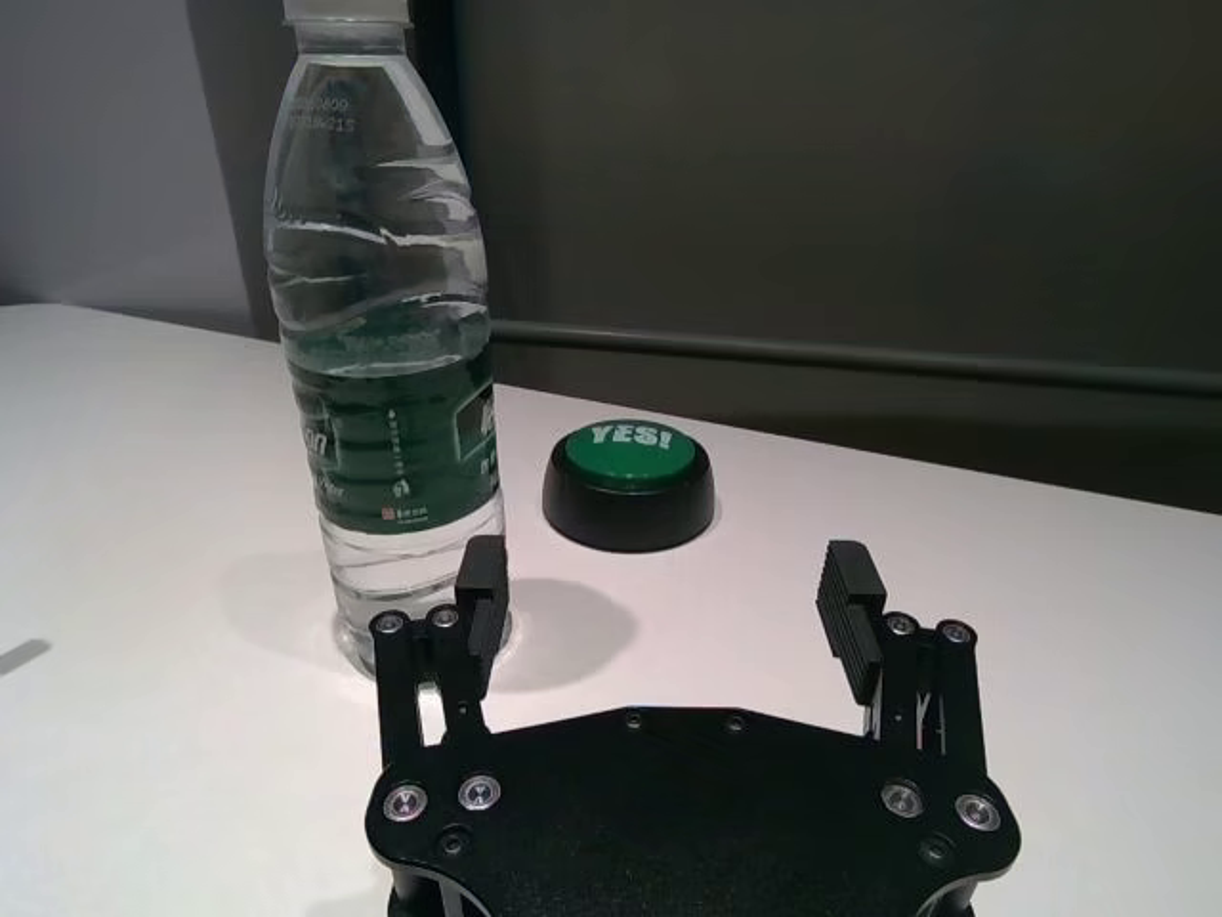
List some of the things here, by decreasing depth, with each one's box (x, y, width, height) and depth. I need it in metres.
- green push button: [565, 420, 132, 69]; 0.360 m
- clear plastic water bottle: [263, 0, 241, 671]; 0.199 m

